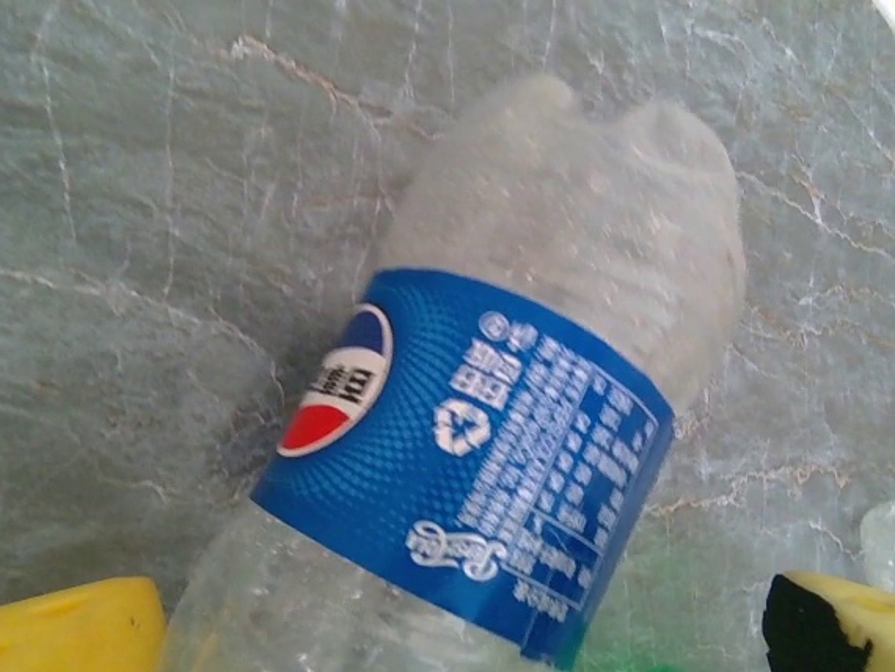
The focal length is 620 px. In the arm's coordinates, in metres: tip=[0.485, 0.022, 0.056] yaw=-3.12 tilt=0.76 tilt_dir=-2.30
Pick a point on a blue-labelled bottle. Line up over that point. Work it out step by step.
Blue-labelled bottle: at (490, 456)
Spot straight below the gripper: (458, 606)
Gap right in the picture ~ -0.006 m, after correcting for the viewing angle (in raw pixels, the point is right of the landing spot)
Gap up in the picture ~ 0.023 m
Picture right, in the arm's axes = (cos(yaw), sin(yaw)) = (cos(-3.12), sin(-3.12)) = (-1.000, -0.022)
Picture up, in the arm's axes = (-sin(yaw), cos(yaw)) = (0.022, -1.000)
Move = gap right * picture right + gap up * picture up = -0.006 * (-1.000, -0.022) + 0.023 * (0.022, -1.000) = (0.007, -0.023) m
Goal = tip + move = (0.485, 0.022) + (0.007, -0.023) = (0.492, -0.001) m
Length of the move = sqrt(0.007**2 + (-0.023)**2) = 0.024 m
Lined up before moving (within 0.02 m)? 0.024 >= 0.02, so no
